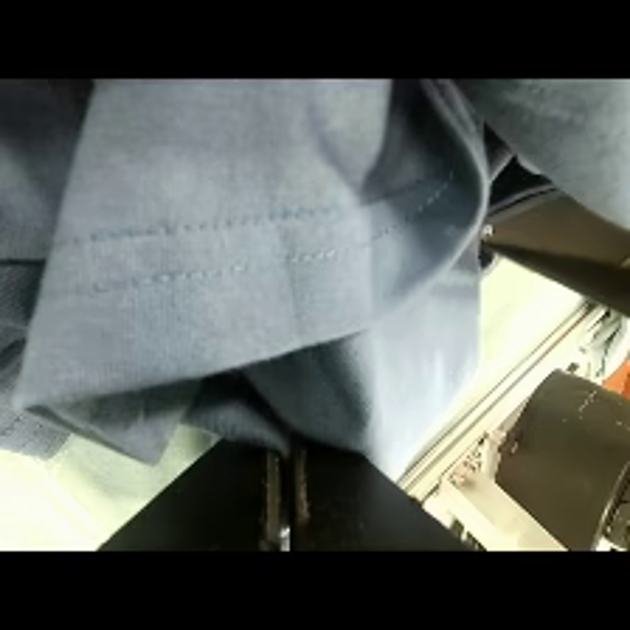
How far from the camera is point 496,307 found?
0.378 meters

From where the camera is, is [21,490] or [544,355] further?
[544,355]

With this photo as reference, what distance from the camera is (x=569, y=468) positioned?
1.306 feet

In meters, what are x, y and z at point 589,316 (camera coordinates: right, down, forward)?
(0.207, -0.007, 0.474)

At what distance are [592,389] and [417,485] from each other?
138 mm

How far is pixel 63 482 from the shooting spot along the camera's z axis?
189 mm

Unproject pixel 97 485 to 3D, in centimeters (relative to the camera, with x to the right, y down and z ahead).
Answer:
(-5.8, 4.7, 19.9)

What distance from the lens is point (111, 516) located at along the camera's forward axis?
20.9cm

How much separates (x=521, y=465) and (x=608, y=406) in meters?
0.064

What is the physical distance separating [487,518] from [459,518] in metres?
0.016

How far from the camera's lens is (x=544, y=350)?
45.4 centimetres

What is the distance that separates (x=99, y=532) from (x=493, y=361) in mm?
274

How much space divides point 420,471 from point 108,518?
222 mm

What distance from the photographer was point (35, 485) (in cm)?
18.3

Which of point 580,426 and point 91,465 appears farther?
point 580,426

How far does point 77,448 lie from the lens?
0.613 feet

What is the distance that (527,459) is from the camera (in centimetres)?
41.6

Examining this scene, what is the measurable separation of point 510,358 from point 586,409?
5.4cm

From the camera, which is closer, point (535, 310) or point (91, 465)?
point (91, 465)

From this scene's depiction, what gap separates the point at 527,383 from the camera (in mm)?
441

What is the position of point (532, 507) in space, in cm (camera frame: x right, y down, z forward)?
(14.3, 10.9, 40.3)
